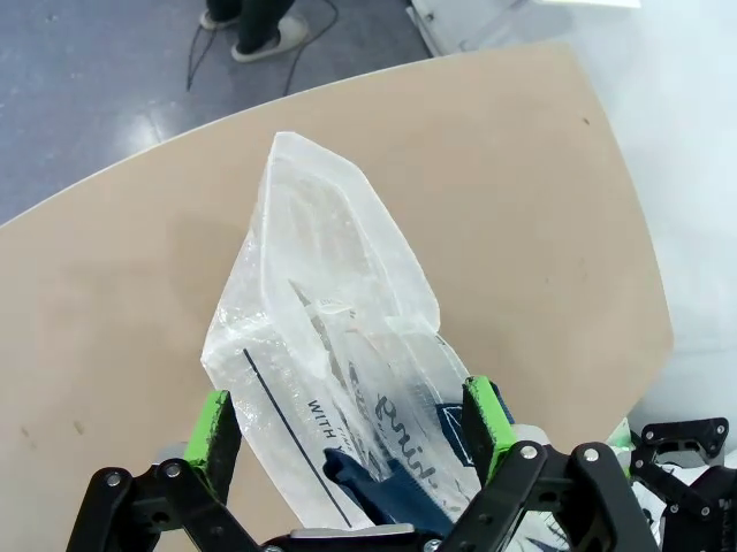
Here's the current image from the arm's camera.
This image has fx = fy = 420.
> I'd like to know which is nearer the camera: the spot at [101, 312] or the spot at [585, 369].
the spot at [101, 312]
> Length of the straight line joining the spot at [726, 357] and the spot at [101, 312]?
about 164.0 centimeters
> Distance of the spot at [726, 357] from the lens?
about 103.2 centimeters
